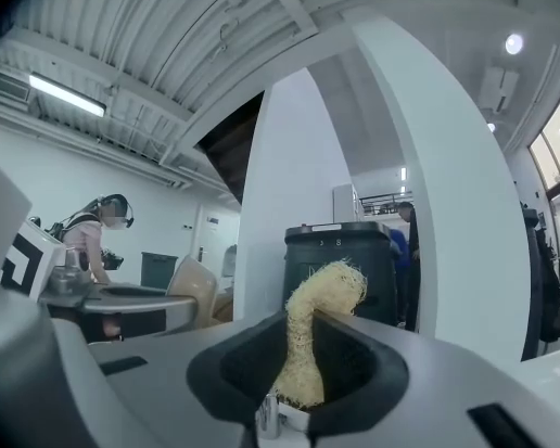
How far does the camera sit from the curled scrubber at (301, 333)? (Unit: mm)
The camera is 97 mm from the curled scrubber at (301, 333).
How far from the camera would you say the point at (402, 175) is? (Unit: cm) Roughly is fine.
The camera is 387 cm from the point at (402, 175).
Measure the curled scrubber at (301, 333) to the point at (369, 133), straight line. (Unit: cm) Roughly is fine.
I'd say 401 cm.
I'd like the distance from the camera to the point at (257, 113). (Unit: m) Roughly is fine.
About 1.60 m.
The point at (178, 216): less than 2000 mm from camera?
no
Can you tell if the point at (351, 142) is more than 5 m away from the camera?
no
